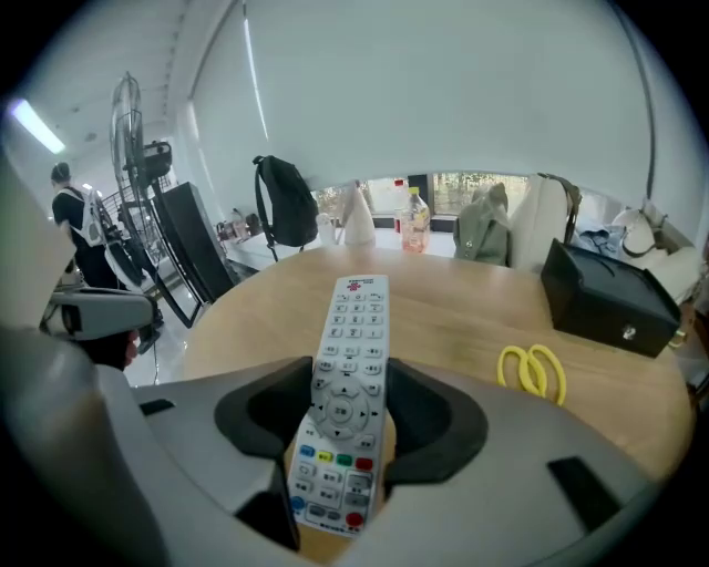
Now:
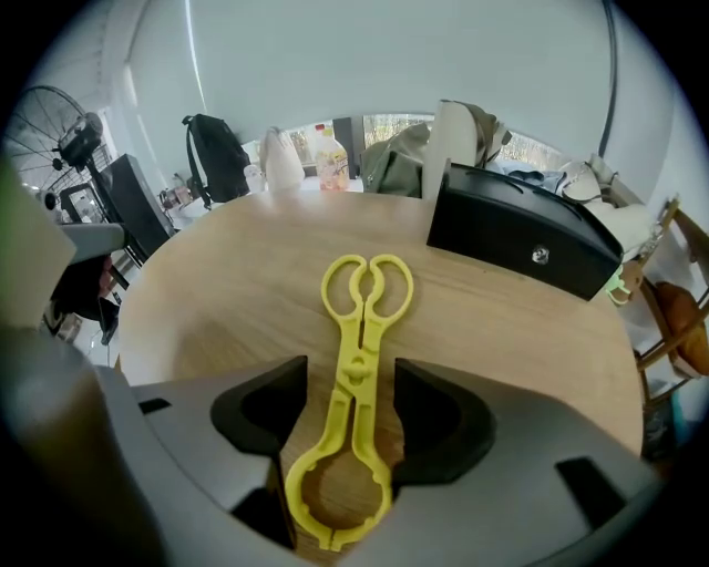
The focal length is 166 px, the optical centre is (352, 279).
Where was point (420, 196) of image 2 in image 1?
[508, 264]
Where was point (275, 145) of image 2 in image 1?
[359, 201]
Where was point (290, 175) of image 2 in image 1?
[369, 230]
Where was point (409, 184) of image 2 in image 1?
[502, 251]
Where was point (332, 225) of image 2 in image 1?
[467, 305]
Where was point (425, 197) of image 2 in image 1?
[516, 266]
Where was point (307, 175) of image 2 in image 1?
[377, 226]
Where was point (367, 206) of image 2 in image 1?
[485, 281]
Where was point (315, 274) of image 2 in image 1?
[484, 367]
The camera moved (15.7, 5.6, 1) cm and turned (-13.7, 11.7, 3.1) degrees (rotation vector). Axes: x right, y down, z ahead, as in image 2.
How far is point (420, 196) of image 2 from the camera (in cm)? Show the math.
In image 1: (508, 264)
Lens distortion: too large to triangulate
Depth ≈ 38.9 cm
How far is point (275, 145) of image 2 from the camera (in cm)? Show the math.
In image 1: (359, 201)
Lens distortion: too large to triangulate
Depth ≈ 42.5 cm
